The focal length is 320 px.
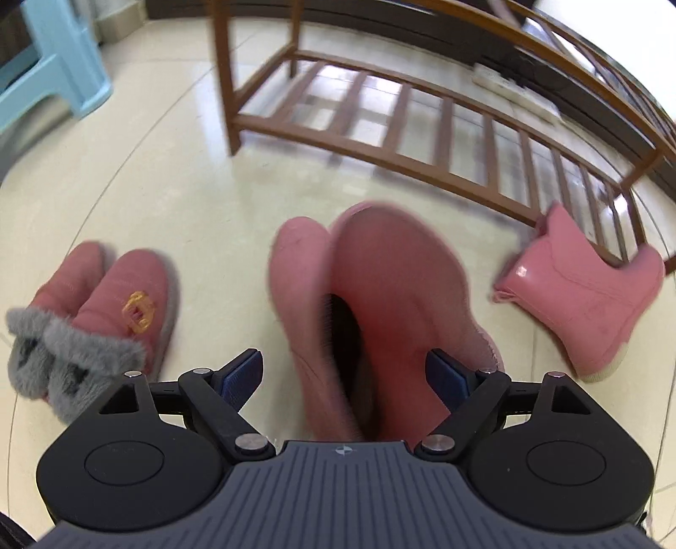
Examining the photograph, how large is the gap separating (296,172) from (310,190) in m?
0.035

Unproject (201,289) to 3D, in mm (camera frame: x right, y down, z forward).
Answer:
(-148, 10, 312)

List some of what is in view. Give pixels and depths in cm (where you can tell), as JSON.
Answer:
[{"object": "blue stool", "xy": [55, 63]}, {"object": "pink boot", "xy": [392, 287]}, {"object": "wooden rack", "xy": [222, 76], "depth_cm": 27.3}]

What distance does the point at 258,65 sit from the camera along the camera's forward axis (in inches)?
19.04

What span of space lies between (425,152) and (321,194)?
0.179 metres

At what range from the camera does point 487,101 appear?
1.768 feet

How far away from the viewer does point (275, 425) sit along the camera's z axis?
0.272 meters

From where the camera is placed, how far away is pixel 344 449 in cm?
6.2

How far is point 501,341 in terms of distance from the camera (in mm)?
334

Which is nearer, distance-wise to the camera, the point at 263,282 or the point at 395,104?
the point at 263,282

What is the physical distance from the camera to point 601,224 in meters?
0.377

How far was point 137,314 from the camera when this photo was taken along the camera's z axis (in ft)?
0.784

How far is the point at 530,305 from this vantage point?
12.84 inches

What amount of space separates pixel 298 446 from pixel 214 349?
0.846ft

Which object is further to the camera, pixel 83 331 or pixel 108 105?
pixel 108 105

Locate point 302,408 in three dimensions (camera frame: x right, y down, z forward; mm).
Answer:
(-38, 121, 281)

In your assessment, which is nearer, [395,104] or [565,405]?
[565,405]

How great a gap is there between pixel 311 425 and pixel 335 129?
326 mm
